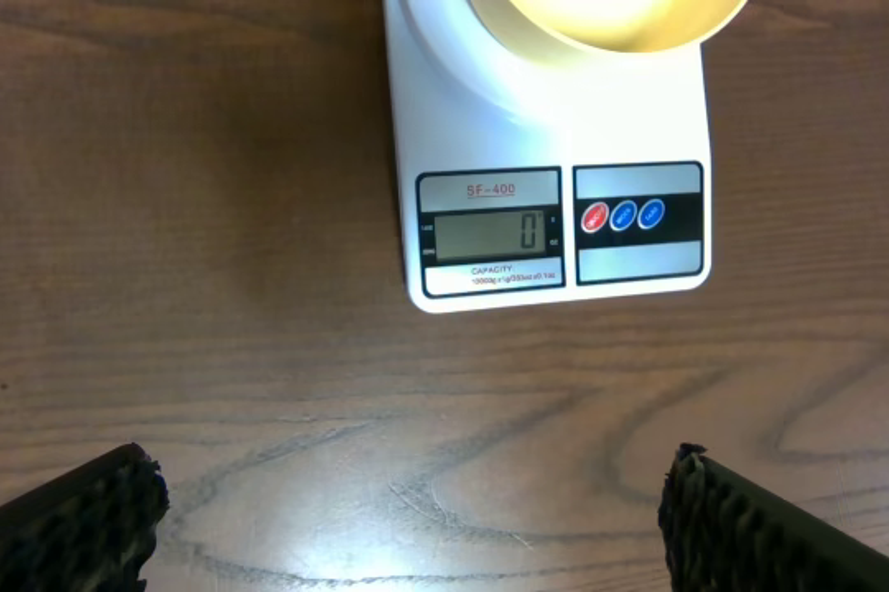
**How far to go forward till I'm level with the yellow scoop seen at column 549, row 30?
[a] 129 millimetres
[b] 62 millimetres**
a

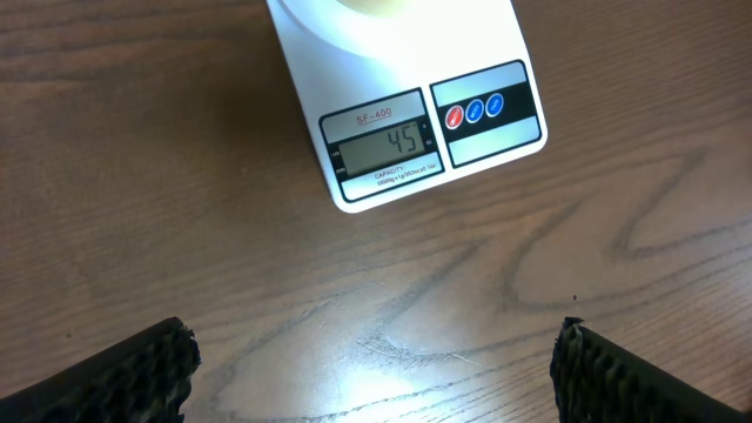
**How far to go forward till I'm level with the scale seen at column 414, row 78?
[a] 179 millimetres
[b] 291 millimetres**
a

